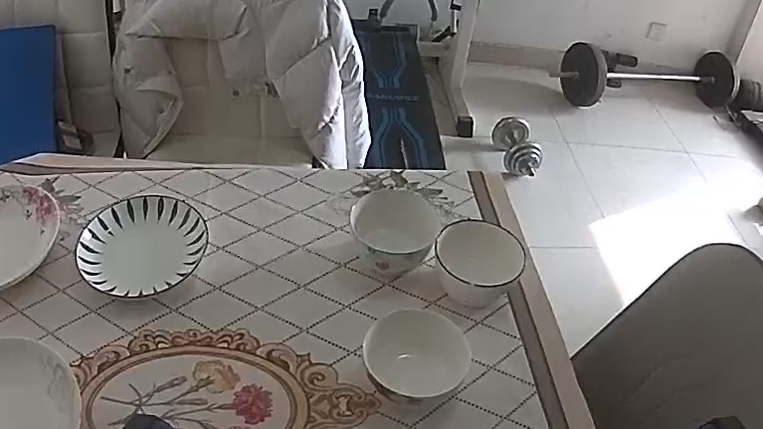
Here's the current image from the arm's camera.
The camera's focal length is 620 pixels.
**Question:** How wide does the plain white bowl seen at (414, 351) measure in inches?
**Answer:** 4.5 in

**Question:** Along the viewing direction, how far away is the white jacket seen at (276, 19) in inches?
**Answer:** 49.1 in

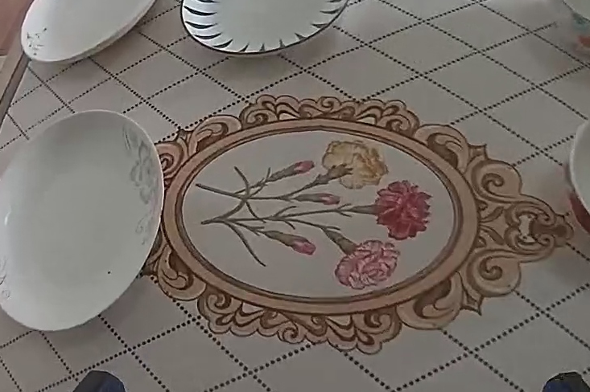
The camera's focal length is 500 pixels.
**Question:** How wide does the red flower seen at (401, 205) measure in inches?
**Answer:** 1.8 in

**Question:** Along the viewing direction, how far away is the red flower seen at (401, 205) in inches?
**Answer:** 15.2 in

